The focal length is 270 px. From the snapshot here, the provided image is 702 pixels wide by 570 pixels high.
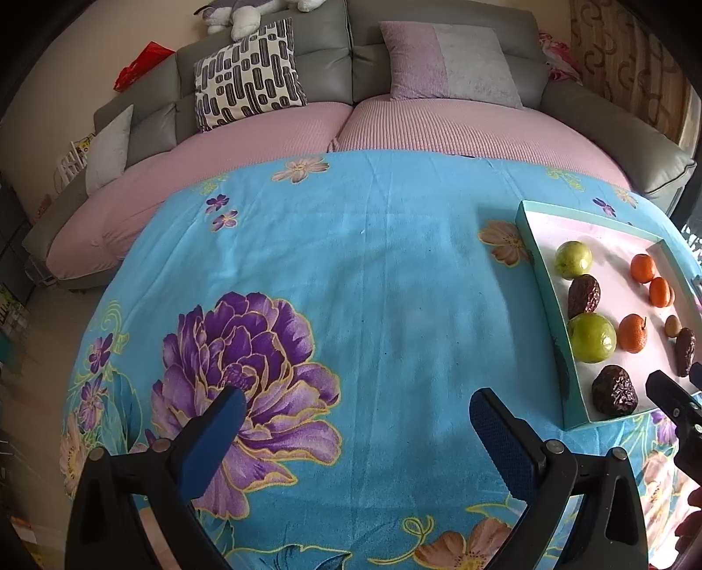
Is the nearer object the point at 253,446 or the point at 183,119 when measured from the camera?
the point at 253,446

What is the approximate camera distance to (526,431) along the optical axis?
69 mm

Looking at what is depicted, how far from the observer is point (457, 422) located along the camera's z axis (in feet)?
0.508

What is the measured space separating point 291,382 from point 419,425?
0.093m

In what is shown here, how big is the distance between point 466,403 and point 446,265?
123mm

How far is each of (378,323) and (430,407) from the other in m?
0.074

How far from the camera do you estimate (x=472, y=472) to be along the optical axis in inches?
5.27

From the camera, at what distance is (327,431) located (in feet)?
0.533

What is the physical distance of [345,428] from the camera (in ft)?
0.534

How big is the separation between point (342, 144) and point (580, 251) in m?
0.453

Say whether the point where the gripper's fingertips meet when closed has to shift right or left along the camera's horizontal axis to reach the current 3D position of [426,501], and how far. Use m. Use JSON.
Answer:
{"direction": "right", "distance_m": 0.043}

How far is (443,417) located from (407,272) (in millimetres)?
126

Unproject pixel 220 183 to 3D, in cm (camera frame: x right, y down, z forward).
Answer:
(-22.3, -20.8, 37.1)

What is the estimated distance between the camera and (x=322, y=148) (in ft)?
1.566

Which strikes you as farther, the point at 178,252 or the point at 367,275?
the point at 178,252

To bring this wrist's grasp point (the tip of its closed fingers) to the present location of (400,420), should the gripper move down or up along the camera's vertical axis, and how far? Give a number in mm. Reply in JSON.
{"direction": "down", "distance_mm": 37}

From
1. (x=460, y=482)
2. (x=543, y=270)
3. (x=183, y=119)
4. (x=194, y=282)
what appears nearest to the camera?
(x=460, y=482)

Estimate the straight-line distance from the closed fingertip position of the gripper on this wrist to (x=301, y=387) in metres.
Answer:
0.067

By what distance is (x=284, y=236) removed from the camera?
0.276 m

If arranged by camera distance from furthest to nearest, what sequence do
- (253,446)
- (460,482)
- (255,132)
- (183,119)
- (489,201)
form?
(183,119), (255,132), (489,201), (253,446), (460,482)

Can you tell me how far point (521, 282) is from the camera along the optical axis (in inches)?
8.26

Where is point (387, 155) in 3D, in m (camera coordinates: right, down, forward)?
(0.047, -0.230, 0.354)

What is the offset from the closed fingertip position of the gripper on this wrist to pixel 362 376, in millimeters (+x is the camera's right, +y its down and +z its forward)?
(5, 12, 51)

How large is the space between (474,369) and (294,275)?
0.562 ft

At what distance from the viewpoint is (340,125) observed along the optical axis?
0.603 metres

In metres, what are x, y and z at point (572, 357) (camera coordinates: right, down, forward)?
(0.147, 0.033, 0.137)

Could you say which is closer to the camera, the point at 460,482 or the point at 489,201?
the point at 460,482
